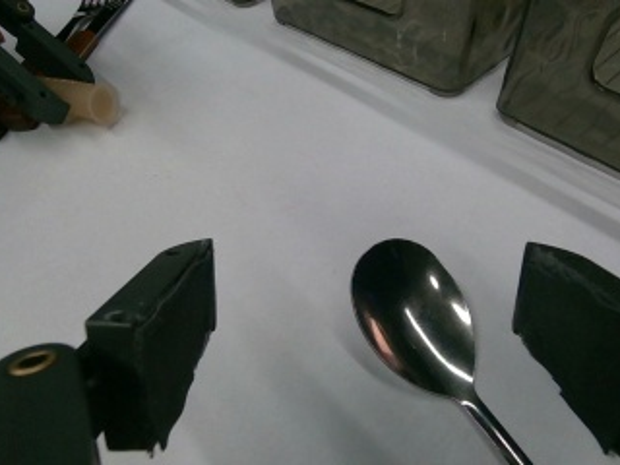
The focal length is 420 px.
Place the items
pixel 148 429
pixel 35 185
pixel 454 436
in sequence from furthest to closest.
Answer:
pixel 35 185, pixel 454 436, pixel 148 429

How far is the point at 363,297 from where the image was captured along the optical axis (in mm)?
131

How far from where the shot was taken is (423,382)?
123 millimetres

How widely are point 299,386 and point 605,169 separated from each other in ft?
0.49

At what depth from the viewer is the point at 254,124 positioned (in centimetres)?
21.6

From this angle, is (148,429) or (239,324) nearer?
(148,429)

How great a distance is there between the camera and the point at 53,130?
9.30 inches

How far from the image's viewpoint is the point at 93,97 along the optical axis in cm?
21.9

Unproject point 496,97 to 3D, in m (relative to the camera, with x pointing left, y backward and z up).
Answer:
(-0.093, -0.205, 0.067)

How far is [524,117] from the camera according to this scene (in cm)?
18.6

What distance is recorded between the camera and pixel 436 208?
0.17 m

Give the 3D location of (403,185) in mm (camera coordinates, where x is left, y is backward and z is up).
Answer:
(-40, -177, 20)

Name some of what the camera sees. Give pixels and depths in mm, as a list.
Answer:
- steel spoon (411, 314): 128 mm

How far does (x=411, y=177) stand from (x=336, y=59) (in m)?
0.11

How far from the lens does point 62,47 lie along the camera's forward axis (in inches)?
9.08

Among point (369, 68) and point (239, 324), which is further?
point (369, 68)

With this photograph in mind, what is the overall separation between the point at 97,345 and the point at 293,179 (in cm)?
13.9
